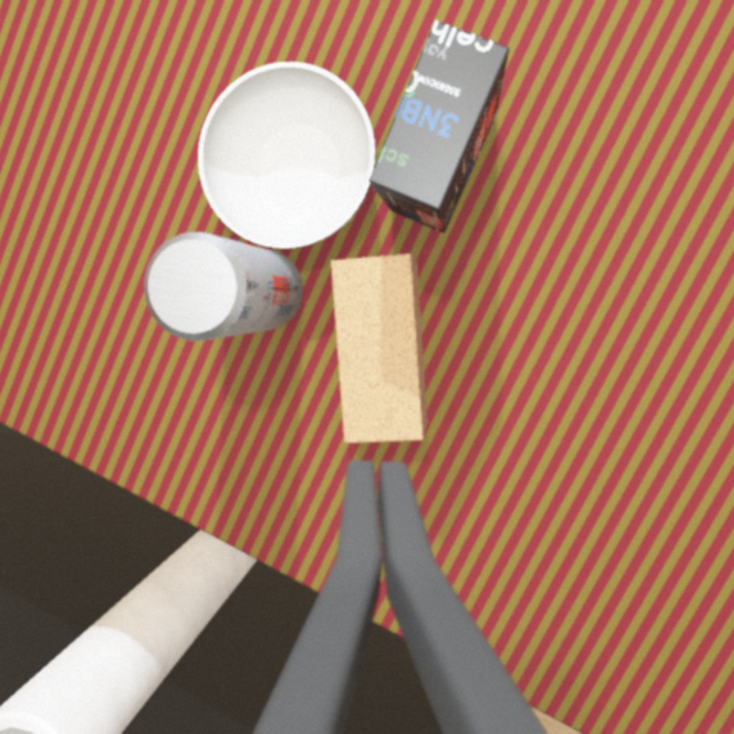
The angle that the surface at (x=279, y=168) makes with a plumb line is 90 deg.
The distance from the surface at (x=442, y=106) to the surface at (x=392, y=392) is 157 mm.
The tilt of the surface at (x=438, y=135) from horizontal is 0 deg.
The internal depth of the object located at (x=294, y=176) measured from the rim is 36 mm.
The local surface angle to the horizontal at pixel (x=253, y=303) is 90 deg.
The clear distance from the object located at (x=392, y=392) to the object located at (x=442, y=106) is 22 mm.
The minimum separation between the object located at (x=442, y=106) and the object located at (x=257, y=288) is 71 mm.
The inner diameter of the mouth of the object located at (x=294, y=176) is 104 mm.
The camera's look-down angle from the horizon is 81 deg.
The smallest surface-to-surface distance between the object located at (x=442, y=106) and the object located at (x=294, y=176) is 14 mm.
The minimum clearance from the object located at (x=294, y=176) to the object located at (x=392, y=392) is 17 mm.
